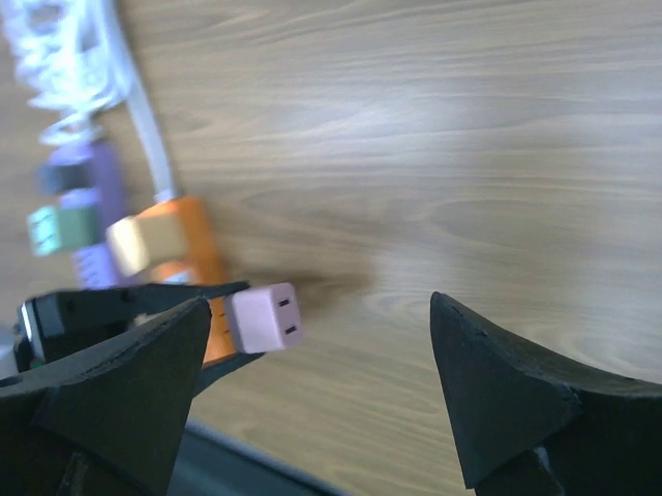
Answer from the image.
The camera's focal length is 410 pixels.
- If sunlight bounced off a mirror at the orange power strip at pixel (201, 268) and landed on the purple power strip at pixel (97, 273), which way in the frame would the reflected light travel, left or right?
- Left
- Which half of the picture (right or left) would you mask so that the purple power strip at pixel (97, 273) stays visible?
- Right
